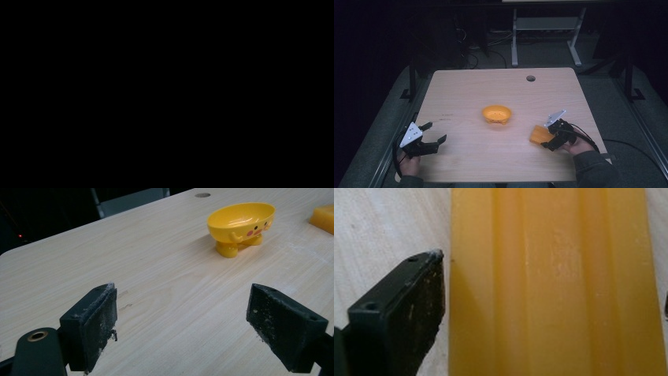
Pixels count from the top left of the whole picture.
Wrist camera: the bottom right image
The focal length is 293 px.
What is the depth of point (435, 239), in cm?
13.1
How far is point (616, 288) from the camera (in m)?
0.102
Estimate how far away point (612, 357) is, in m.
0.098
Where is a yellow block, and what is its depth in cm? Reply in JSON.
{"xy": [554, 278], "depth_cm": 10.2}
